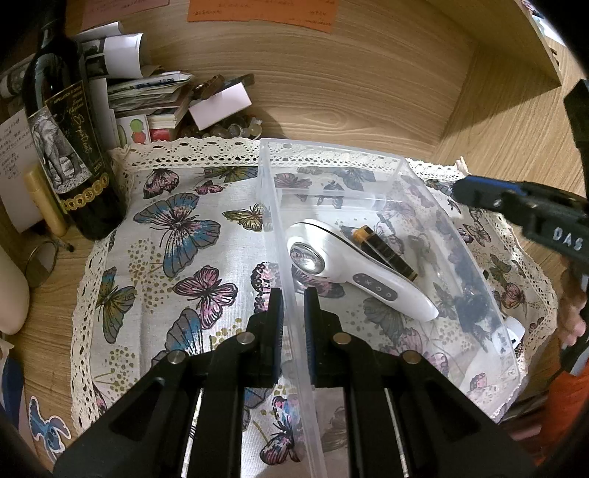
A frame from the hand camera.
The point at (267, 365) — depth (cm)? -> I'd say 6.8 centimetres.
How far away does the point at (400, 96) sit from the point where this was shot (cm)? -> 32.7 centimetres or so.
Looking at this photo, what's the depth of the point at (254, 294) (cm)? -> About 17.1 centimetres from the camera.
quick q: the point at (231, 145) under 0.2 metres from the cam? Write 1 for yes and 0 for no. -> 0
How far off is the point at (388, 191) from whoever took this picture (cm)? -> Its depth is about 25.4 centimetres.
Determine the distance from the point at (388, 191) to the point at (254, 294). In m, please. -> Close to 0.195 metres.
